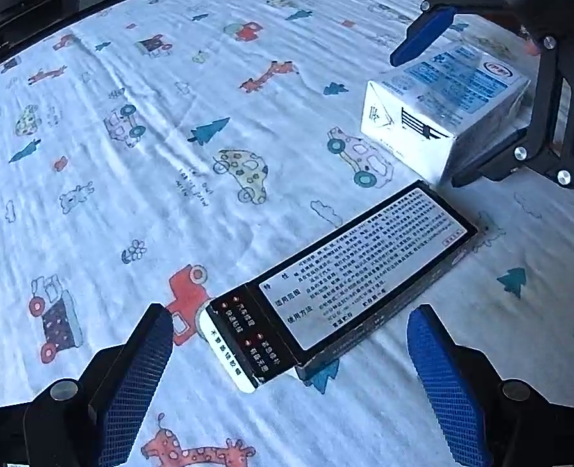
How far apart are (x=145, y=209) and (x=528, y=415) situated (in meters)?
0.210

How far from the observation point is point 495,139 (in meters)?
0.234

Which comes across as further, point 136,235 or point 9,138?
point 9,138

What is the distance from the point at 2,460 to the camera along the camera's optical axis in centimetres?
6.0

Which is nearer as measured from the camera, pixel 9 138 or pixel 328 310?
pixel 328 310

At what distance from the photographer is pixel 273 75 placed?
0.288 meters

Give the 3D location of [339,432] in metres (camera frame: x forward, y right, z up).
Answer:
(0.149, 0.022, -0.083)

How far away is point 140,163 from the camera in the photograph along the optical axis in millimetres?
240

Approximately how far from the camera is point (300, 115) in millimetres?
258

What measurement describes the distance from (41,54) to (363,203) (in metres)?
0.400

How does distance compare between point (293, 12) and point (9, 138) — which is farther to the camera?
point (293, 12)

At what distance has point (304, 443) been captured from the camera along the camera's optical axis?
0.483ft

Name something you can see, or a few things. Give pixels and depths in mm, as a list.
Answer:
- flat black box [352,287]: 166 mm
- cartoon-print tablecloth [95,191]: 230 mm

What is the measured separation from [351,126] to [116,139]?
0.164 m

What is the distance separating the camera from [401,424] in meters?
0.148

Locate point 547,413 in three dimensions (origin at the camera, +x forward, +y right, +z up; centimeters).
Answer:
(6.4, 5.4, -3.9)

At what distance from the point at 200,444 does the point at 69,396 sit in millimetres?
94

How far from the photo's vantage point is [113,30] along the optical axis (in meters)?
0.366
